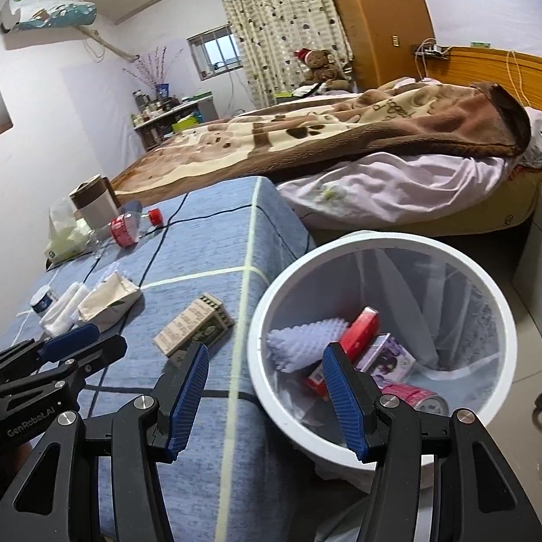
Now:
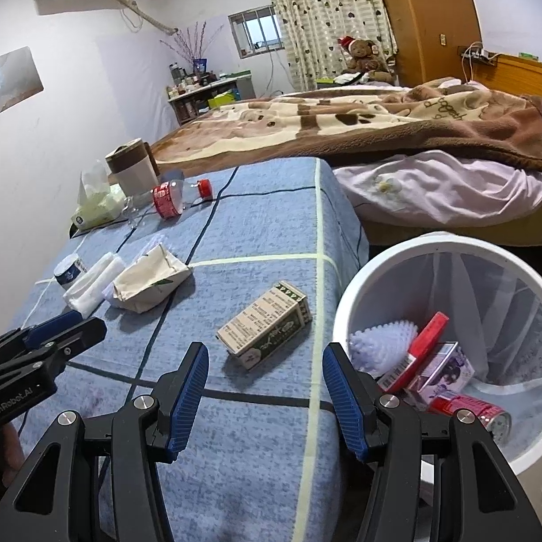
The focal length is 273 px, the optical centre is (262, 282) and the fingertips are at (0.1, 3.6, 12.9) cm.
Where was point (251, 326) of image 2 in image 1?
[178, 332]
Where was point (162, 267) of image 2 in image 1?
[119, 291]
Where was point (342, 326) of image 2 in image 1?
[257, 326]
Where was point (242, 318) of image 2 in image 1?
[171, 326]
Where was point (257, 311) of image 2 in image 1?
[183, 319]
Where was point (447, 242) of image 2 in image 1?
[368, 239]
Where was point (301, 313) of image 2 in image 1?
[221, 318]
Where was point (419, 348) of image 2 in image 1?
[349, 342]
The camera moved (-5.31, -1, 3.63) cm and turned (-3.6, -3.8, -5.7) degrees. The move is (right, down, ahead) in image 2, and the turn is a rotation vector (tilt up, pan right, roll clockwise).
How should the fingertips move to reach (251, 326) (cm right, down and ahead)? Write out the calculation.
In image 1: (178, 332)
Lens distortion: too large to triangulate
Depth ≈ 19.7 cm
Right of the camera = (x - centre x) · depth / focal length = (251 - 262) · 19.7 / 273 = -0.8 cm
Down from the camera = (y - centre y) · depth / focal length = (326 - 282) · 19.7 / 273 = 3.2 cm
Offset = (right, down, depth) - fingertips = (-0.8, 3.2, 19.7) - (0.1, 3.6, 12.9) = (-0.9, -0.4, 6.8) cm
If I closed now, would that point be between the fingertips? no
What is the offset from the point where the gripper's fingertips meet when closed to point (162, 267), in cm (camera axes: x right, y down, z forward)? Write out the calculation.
In image 1: (119, 291)
Lens distortion: too large to triangulate
Depth ≈ 31.4 cm
Right of the camera ≈ -12.0 cm
Down from the camera ≈ -1.8 cm
Offset = (right, down, depth) - fingertips = (-12.0, -1.8, 31.4) - (0.1, 3.6, 12.9) = (-12.1, -5.4, 18.5) cm
If I closed now, would that point be between the fingertips? no
